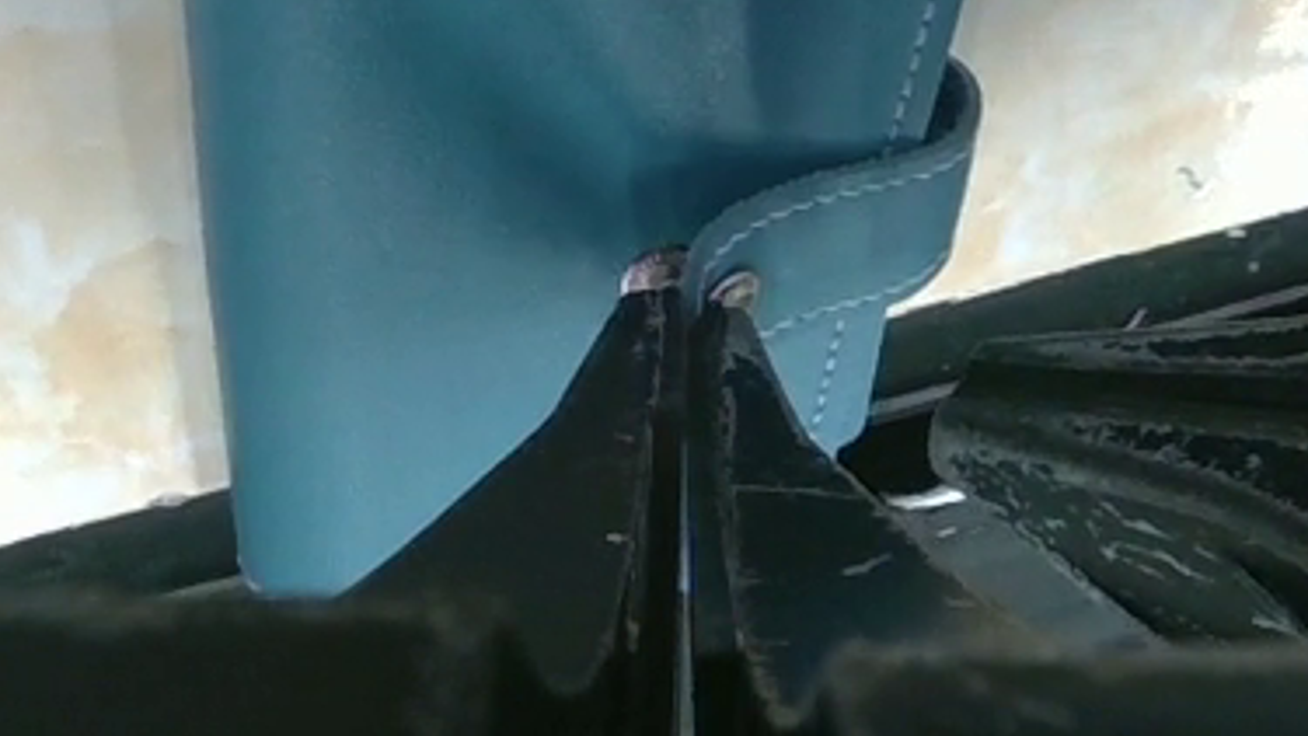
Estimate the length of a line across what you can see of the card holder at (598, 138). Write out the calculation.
Real span ≈ 7.7 cm
Opposite edges: (200, 161), (977, 118)
Span in pixels = √((977 - 200)² + (161 - 118)²) = 778 px
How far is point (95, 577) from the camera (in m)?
0.193
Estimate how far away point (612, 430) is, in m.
0.106
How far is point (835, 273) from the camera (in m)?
0.158
